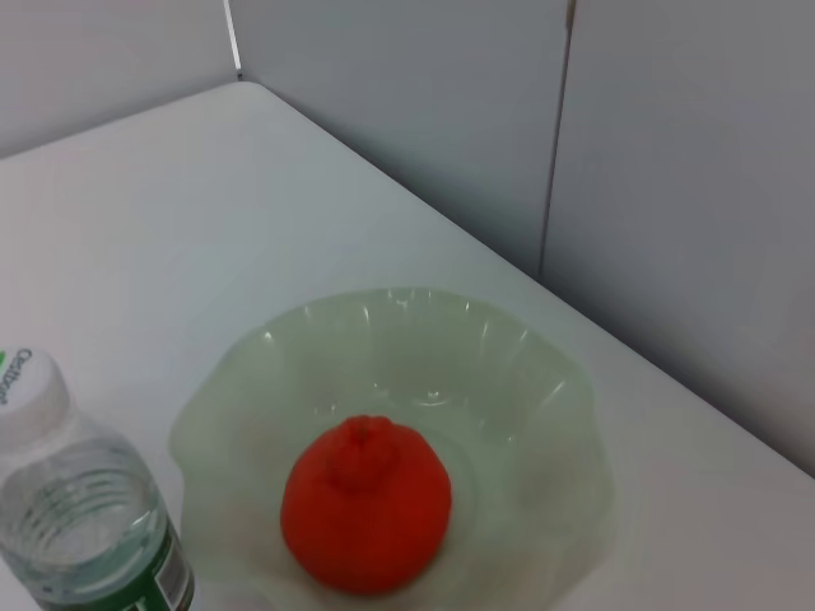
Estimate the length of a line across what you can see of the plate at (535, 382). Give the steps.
Physical size: about 22.8 cm
Edges: (171, 449), (604, 449)
Size in the image = 604 - 171 = 433 px
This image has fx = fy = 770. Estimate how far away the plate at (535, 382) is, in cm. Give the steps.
Distance = focal length * physical size / size in the image = 770 * 22.8 / 433 = 40.5 cm
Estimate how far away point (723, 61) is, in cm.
37.7
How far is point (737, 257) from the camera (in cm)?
42.6
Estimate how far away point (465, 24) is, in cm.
50.5
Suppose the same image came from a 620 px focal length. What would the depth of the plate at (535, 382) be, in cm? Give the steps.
Distance = focal length * physical size / size in the image = 620 * 22.8 / 433 = 32.6 cm
